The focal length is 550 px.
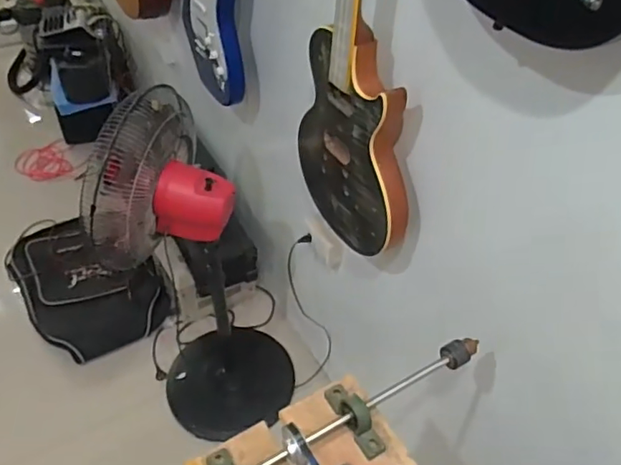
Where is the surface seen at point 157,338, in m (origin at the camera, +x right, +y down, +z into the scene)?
(-0.516, 0.356, 1.872)

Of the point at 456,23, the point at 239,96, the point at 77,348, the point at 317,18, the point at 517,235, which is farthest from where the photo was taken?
the point at 77,348

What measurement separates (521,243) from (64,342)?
1.55 meters

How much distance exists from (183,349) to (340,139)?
3.512 ft

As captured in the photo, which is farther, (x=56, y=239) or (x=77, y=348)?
(x=56, y=239)

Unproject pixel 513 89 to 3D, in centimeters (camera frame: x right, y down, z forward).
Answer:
(29.0, -20.4, 77.5)

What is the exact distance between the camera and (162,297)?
1.94m

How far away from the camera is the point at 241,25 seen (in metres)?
1.44

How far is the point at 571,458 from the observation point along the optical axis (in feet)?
3.01

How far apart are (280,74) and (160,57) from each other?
0.94m

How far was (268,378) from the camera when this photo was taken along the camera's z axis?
1.80m

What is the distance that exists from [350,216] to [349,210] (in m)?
0.02

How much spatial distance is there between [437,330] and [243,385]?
0.85 metres

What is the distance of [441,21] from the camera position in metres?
0.83

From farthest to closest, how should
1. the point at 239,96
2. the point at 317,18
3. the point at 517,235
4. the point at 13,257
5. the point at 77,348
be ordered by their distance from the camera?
the point at 13,257, the point at 77,348, the point at 239,96, the point at 317,18, the point at 517,235

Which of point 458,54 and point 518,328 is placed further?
point 518,328

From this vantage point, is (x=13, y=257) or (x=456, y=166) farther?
(x=13, y=257)

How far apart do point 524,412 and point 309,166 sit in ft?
2.12

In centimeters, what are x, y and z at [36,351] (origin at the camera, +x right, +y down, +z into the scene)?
(-90.5, 39.5, 185.3)

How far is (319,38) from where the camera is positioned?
3.141 ft

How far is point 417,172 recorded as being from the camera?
1.02m

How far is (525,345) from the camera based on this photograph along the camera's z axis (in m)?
0.96

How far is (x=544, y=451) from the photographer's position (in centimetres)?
96.0
